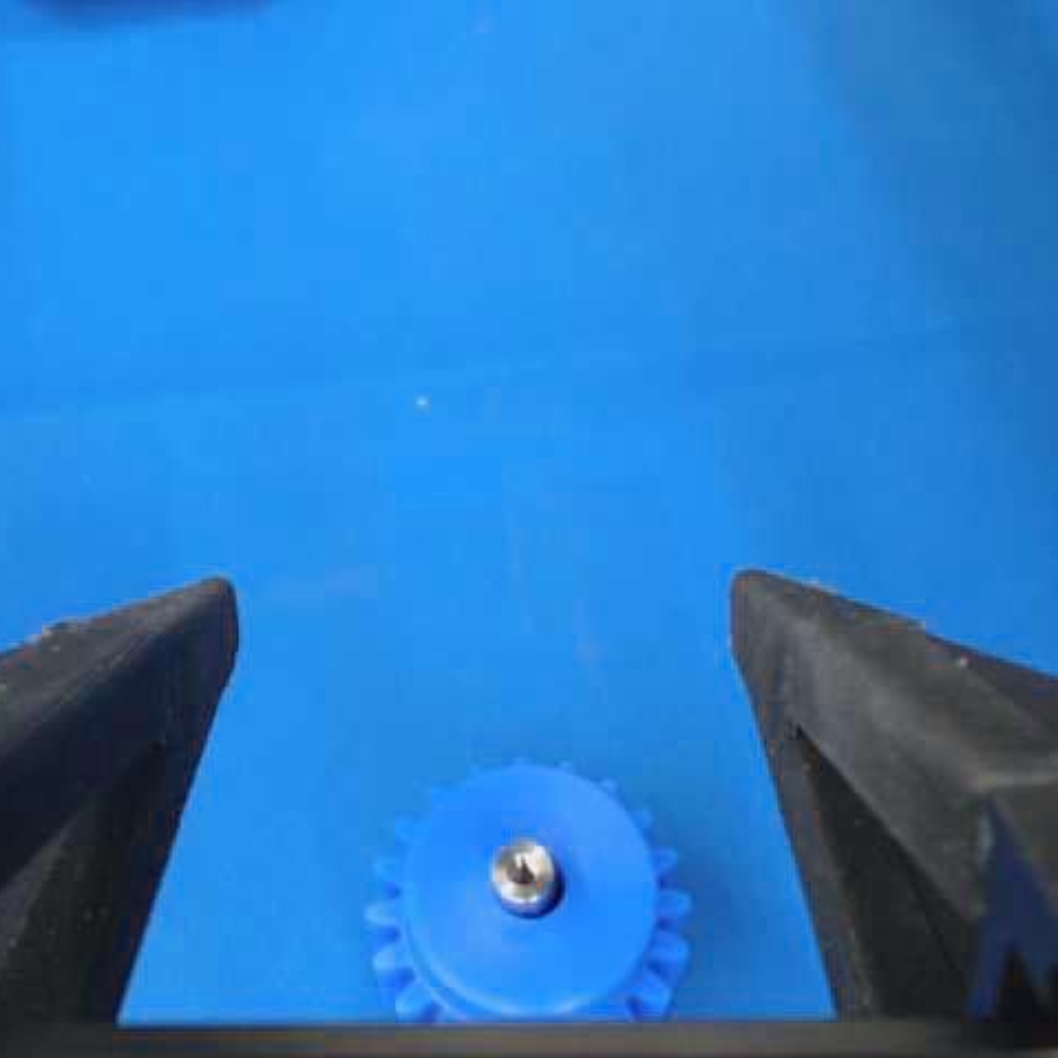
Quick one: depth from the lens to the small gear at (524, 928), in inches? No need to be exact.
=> around 10 inches
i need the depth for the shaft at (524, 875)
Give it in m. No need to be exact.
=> around 0.27 metres
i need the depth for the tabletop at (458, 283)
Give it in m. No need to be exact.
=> around 0.41 metres
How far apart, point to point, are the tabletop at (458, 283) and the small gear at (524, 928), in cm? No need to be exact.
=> around 21 centimetres
